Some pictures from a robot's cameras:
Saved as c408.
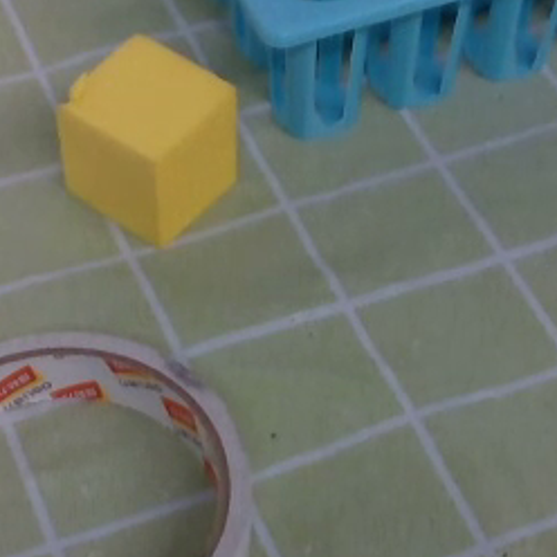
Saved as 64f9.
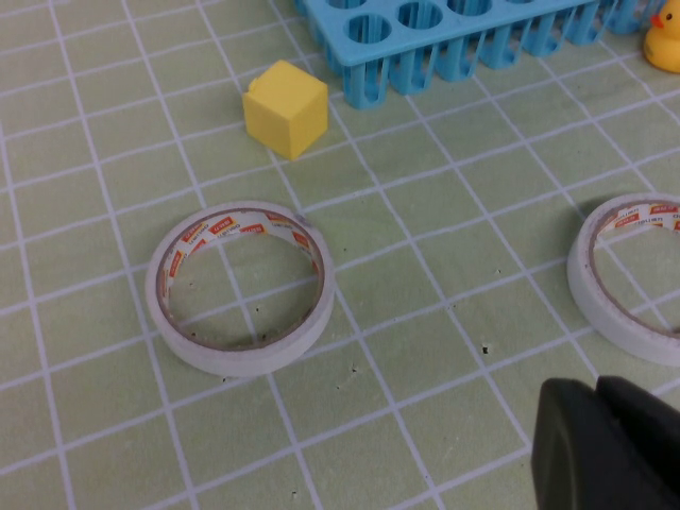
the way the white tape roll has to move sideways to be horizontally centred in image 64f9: right.
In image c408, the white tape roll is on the left.
